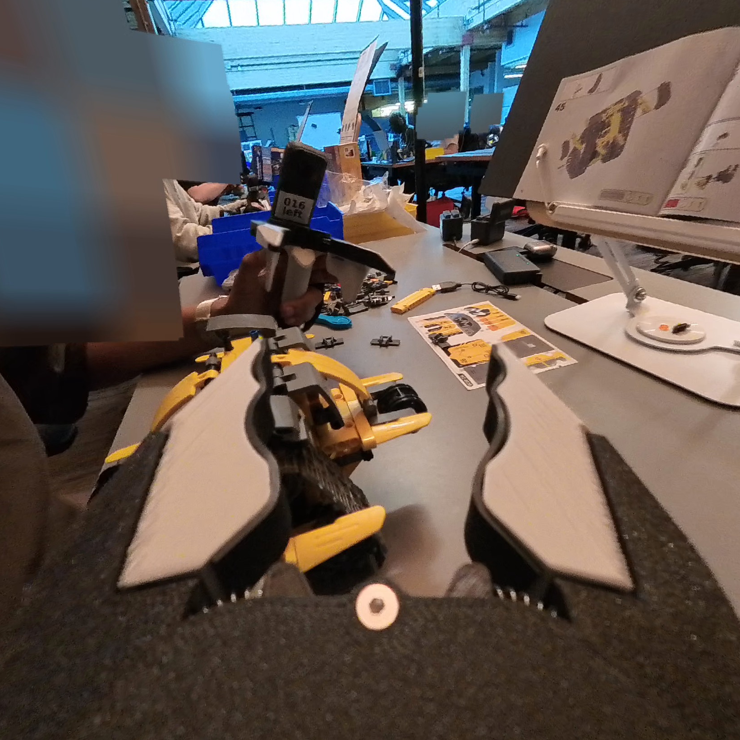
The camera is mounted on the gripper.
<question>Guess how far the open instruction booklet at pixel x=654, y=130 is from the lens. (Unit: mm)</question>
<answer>Approximately 297 mm</answer>
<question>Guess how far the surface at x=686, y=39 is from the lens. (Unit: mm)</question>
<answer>Approximately 282 mm</answer>
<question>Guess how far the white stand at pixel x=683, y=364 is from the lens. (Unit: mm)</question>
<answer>Approximately 348 mm</answer>
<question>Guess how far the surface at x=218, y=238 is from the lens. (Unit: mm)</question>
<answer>Approximately 698 mm</answer>
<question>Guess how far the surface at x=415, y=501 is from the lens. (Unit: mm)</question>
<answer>Approximately 259 mm</answer>
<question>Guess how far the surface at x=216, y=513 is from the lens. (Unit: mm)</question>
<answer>Approximately 70 mm</answer>
